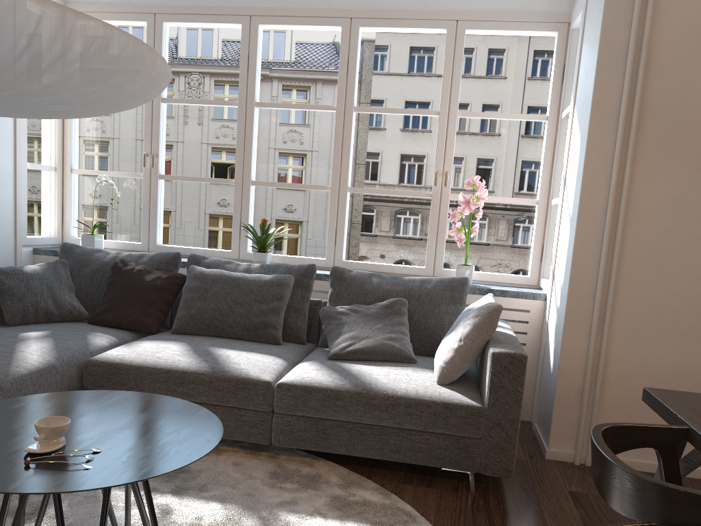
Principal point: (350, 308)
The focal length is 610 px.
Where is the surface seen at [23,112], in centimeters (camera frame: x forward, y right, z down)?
(214, -115, -69)

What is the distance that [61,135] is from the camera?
4386mm

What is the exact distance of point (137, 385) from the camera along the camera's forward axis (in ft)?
9.43

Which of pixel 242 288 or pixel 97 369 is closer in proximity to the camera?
pixel 97 369

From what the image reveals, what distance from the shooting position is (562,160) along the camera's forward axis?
42.2 ft

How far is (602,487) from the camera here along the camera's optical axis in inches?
55.8

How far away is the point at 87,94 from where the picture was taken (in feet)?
6.29

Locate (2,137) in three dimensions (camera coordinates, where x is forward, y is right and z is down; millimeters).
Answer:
(3835, -2205, -1084)

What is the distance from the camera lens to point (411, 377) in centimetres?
291

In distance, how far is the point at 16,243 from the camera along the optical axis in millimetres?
4034

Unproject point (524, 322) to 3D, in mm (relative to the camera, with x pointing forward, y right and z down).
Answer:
(3816, 1094, 91)

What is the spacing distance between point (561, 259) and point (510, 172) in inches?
2138

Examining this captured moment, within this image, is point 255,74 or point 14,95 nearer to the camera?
point 14,95

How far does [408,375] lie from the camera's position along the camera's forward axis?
2.93 m

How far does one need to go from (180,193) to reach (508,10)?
61.6 m

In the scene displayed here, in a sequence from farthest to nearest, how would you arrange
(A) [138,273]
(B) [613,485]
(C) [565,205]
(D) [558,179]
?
(D) [558,179] → (A) [138,273] → (C) [565,205] → (B) [613,485]

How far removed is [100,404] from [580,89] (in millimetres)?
2833

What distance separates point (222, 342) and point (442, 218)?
1692mm

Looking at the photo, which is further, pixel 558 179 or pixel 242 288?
pixel 558 179

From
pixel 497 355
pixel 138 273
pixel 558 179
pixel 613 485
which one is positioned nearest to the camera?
pixel 613 485

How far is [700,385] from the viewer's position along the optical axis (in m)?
3.01

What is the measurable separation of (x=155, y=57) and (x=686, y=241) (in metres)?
2.51

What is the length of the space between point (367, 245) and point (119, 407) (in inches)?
2277
